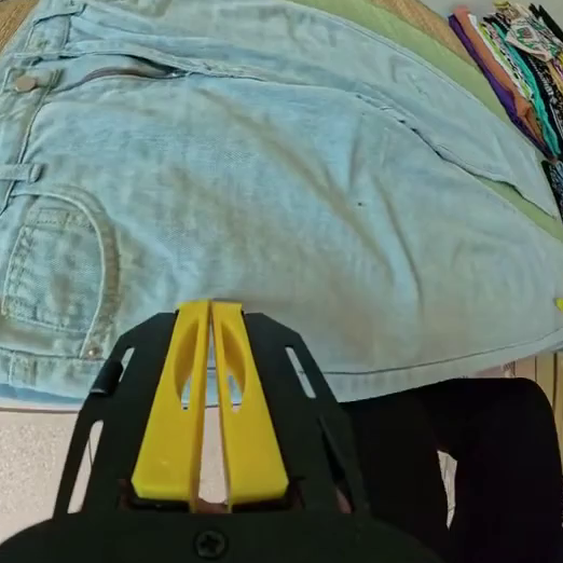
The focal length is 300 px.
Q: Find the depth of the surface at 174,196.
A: 302 millimeters.
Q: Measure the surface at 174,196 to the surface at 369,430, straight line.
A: 357 millimeters.
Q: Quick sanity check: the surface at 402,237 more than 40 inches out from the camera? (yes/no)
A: No.
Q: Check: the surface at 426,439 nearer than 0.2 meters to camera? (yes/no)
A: No.
